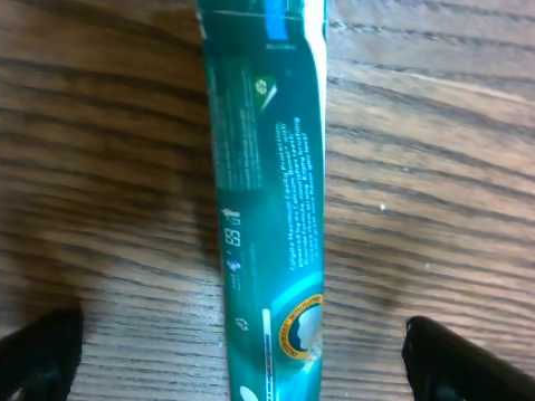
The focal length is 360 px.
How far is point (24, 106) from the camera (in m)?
0.08
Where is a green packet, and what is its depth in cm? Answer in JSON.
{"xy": [264, 32], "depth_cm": 6.1}
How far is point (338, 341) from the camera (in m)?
0.11
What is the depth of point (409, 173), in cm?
9.0
